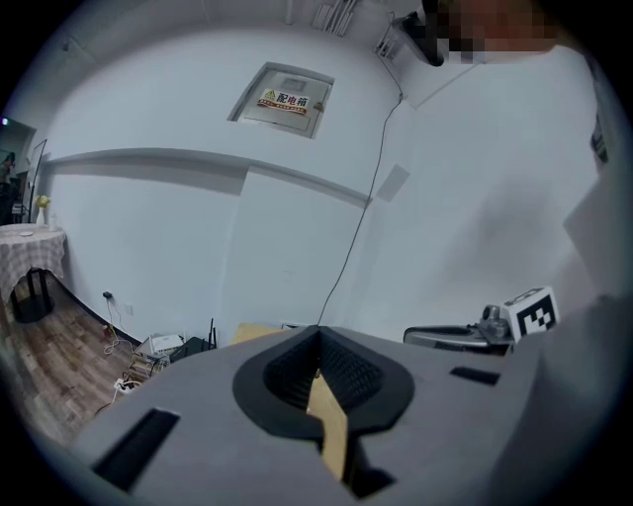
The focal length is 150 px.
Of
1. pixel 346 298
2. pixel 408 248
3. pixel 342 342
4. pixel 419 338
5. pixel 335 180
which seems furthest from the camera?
pixel 346 298

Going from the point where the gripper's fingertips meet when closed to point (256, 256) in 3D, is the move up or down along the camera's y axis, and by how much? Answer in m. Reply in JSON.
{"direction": "up", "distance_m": 0.036}

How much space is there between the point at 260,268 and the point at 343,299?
498 mm

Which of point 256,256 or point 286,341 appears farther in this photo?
point 256,256

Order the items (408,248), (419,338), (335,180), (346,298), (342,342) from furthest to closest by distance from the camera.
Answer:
(346,298)
(335,180)
(408,248)
(419,338)
(342,342)

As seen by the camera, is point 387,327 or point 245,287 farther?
point 245,287

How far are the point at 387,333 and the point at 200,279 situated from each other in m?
1.025

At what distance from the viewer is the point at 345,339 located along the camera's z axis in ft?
0.289

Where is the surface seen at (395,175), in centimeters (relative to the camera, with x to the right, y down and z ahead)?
(39.6, -39.4, 65.7)

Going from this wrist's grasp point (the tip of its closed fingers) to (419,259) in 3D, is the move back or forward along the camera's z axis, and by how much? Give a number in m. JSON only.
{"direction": "forward", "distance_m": 0.422}

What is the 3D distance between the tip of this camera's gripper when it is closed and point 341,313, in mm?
792

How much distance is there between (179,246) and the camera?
2.259 feet

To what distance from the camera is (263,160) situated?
0.608 meters

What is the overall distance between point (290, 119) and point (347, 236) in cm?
73.1

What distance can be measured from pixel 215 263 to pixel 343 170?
33.71 inches

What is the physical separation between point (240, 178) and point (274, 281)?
0.599m

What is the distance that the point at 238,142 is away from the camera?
569 millimetres

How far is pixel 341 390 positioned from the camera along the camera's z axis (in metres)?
0.072

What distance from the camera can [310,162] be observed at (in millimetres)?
655

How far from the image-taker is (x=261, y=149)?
59.9cm

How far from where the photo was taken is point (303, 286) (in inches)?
30.76

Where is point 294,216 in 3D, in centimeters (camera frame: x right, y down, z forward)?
(-11.2, -17.9, 72.3)

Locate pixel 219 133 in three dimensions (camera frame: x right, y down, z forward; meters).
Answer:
(-0.480, -0.587, 0.539)

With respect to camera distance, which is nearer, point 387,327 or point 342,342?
point 342,342

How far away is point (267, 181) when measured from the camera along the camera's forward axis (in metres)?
0.670

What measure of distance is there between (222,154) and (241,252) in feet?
1.611

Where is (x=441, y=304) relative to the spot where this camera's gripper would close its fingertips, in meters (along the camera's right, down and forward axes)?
(0.413, 0.122, 0.293)
